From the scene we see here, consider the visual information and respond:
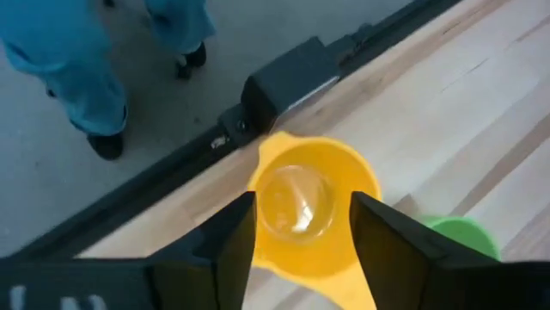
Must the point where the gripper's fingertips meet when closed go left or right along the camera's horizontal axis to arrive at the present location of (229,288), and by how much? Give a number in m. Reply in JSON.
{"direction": "left", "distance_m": 0.023}

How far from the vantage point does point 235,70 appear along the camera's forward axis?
0.697 metres

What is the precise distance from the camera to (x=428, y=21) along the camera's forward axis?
0.768 ft

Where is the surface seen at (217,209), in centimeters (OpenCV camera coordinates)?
(-4.0, 3.5, 17.9)

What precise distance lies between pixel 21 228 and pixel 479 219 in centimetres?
78.5

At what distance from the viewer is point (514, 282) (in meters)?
0.040

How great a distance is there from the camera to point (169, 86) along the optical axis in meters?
0.660

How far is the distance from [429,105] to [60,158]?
0.718 metres

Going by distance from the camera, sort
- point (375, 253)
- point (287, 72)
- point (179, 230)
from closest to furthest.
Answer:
point (375, 253) → point (287, 72) → point (179, 230)

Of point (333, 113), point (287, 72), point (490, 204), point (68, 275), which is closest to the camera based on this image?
point (68, 275)

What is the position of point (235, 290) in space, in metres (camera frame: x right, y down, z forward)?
(-0.012, 0.036, 0.073)

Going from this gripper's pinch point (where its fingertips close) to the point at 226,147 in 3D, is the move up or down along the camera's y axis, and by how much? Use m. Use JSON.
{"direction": "up", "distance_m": 0.024}

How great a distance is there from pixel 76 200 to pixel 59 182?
0.055 meters

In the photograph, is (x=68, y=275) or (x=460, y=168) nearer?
(x=68, y=275)

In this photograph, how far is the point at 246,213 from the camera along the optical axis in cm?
8.3

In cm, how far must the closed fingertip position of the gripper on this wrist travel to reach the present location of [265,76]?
6.9

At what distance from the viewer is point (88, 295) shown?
3.3 cm

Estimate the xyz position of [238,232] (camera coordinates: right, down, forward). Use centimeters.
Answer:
(-1.1, 2.0, 7.3)

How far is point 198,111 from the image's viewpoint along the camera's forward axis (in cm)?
66.9

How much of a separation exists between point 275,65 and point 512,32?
255 millimetres

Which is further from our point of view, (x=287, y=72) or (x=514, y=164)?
(x=514, y=164)

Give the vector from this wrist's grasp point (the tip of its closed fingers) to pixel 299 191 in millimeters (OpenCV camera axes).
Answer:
(3, 5, 78)

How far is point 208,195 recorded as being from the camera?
7.04 inches

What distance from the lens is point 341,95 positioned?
0.682 feet

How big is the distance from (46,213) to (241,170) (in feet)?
2.052

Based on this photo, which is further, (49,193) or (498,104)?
(49,193)

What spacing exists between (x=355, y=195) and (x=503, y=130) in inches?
8.65
